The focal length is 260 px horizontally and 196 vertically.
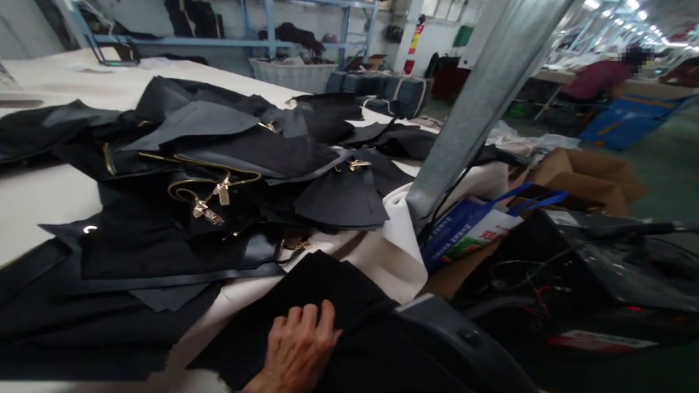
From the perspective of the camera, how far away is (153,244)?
325 mm

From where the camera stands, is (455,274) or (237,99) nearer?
(237,99)

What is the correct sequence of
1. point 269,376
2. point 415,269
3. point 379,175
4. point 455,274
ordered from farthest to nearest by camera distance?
point 455,274, point 379,175, point 415,269, point 269,376

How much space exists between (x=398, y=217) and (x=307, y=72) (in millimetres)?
3503

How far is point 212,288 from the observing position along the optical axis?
0.968 feet

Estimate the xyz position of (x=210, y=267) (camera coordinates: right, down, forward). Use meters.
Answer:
(-0.184, 0.124, 0.315)

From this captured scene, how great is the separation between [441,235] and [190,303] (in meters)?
0.813

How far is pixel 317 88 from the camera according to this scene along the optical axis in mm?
3558

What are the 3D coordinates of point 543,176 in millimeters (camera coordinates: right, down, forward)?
(1184, -154, 1664)

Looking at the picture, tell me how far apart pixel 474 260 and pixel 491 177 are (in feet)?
1.337

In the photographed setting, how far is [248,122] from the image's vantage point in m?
0.561

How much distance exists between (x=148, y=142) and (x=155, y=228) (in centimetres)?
21.4

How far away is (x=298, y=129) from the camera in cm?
70.9

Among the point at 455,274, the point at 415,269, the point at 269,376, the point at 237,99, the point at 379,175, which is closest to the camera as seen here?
the point at 269,376

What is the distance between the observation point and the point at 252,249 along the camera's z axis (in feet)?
1.126

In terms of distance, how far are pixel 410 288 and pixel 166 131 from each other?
0.582m

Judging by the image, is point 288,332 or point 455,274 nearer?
point 288,332

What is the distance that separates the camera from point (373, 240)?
1.340 feet

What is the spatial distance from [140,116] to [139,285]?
0.638 metres

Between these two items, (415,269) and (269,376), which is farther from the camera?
(415,269)

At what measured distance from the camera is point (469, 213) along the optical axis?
0.874 meters

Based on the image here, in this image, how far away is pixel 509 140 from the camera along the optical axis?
1817mm

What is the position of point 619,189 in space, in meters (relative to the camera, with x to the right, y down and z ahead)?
(1.415, -0.040, 1.437)
